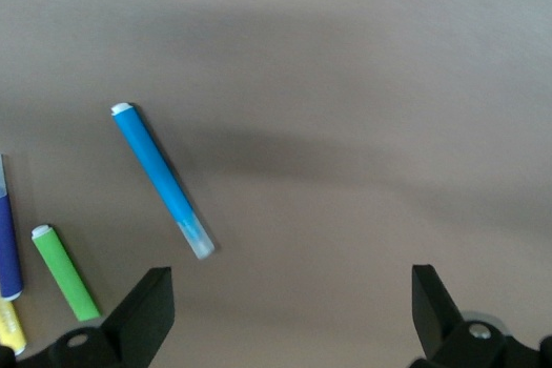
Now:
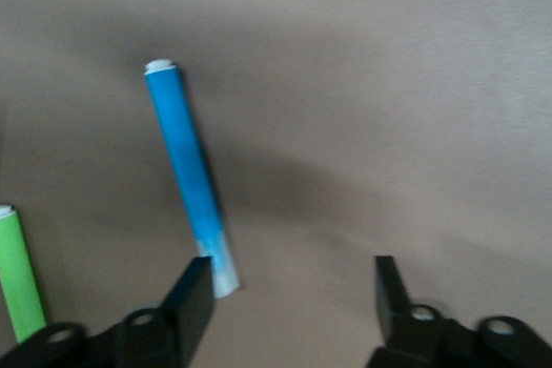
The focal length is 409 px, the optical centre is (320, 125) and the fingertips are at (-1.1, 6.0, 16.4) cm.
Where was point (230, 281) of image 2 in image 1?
[207, 245]
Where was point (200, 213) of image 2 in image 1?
[174, 203]
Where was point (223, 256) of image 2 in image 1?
[198, 228]
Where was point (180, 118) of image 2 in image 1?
[145, 141]
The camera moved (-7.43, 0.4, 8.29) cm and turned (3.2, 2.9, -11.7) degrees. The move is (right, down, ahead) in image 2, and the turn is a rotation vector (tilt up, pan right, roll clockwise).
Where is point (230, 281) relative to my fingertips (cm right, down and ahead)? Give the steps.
Same point in image 1: (207, 245)
Lens distortion: small
With the camera's turn undone = (207, 245) rotated by (-3.2, -2.9, 11.7) degrees = (157, 244)
Disparity in x = 157 − 230 = -73 px
Pixels from centre = 157 − 320 = -163 px
Depth = (focal length × move right − pixels from centre × move ahead) ÷ disparity = (409 × (-7.43) − (-163) × 8.29) ÷ (-73) = (-3038.87 − (-1351.27)) ÷ (-73) = -1687.6 ÷ (-73) = 23.1 cm
Right of the camera = (x − centre x) × depth ÷ focal length = (230 − 320) × 23.1 ÷ 409 = -5.1 cm
Down from the camera = (y − centre y) × depth ÷ focal length = (281 − 125) × 23.1 ÷ 409 = 8.8 cm
From the fingertips = (right, down, depth) − fingertips = (-5.1, 8.8, 23.1) − (-1.1, 6.0, 16.4) = (-4.0, 2.8, 6.7) cm
If I closed now, would that point be between the fingertips? no
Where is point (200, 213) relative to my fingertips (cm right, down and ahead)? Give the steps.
Same point in image 1: (174, 203)
Lens distortion: small
With the camera's turn undone = (174, 203) rotated by (-3.2, -2.9, 11.7) degrees = (133, 194)
Disparity in x = 133 − 200 = -67 px
Pixels from centre = 133 − 320 = -187 px
Depth = (focal length × move right − pixels from centre × move ahead) ÷ disparity = (409 × (-7.43) − (-187) × 8.29) ÷ (-67) = (-3038.87 − (-1550.23)) ÷ (-67) = -1488.64 ÷ (-67) = 22.2 cm
Right of the camera = (x − centre x) × depth ÷ focal length = (200 − 320) × 22.2 ÷ 409 = -6.5 cm
Down from the camera = (y − centre y) × depth ÷ focal length = (213 − 125) × 22.2 ÷ 409 = 4.8 cm
From the fingertips = (right, down, depth) − fingertips = (-6.5, 4.8, 22.2) − (-1.1, 6.0, 16.4) = (-5.4, -1.2, 5.8) cm
If I closed now, would that point be between the fingertips? no
